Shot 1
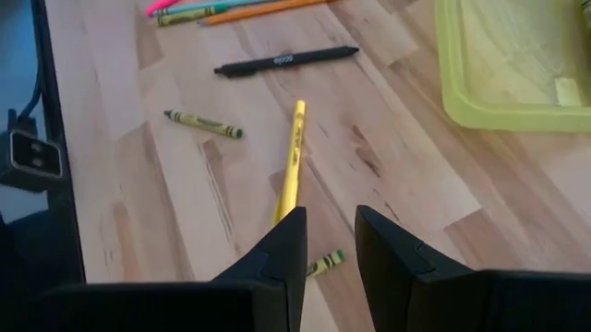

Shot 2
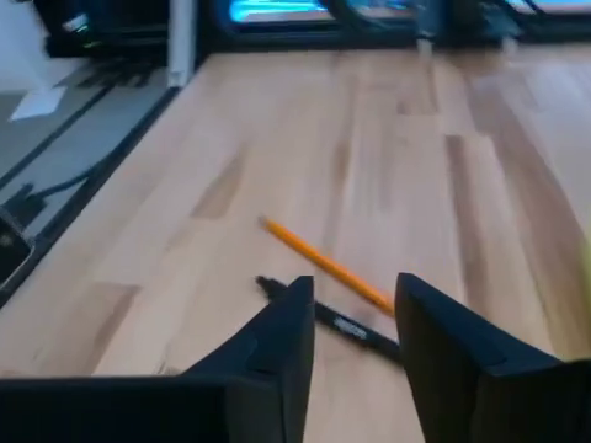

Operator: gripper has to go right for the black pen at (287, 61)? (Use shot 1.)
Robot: No.
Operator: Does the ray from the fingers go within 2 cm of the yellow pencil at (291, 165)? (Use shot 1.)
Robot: No.
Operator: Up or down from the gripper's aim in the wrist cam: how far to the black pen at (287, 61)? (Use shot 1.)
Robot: Up: 5.1 cm.
